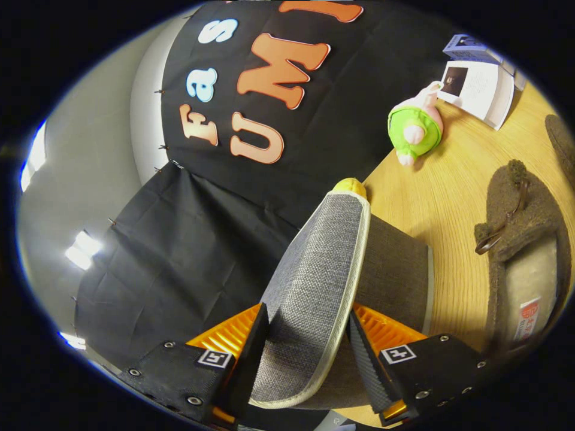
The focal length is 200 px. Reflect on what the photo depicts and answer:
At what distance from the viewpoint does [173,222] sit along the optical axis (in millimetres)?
1154

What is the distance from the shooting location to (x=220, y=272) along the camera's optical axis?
1.031m

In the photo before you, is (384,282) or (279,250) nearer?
(384,282)

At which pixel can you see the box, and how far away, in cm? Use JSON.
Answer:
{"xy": [395, 270], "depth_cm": 17.1}

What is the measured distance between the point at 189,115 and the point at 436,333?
1374 millimetres

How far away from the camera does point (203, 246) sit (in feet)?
3.610

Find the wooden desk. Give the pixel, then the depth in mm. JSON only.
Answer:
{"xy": [442, 179], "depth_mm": 268}

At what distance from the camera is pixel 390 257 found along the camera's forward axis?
17.8cm

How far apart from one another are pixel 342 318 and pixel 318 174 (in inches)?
34.13

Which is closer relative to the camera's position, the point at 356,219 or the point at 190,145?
the point at 356,219

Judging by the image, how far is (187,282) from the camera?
96.0 centimetres

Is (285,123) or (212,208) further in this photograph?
(212,208)

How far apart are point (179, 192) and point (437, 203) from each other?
58.18 inches

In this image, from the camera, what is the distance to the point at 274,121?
2.514 ft

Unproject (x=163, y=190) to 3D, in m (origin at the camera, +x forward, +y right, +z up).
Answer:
(1.272, -0.951, 0.225)

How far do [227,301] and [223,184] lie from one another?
883 millimetres

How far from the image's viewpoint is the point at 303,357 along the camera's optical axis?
3.59 inches

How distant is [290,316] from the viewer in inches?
4.51

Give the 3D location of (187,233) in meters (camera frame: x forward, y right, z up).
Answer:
(1.130, -0.635, -0.121)
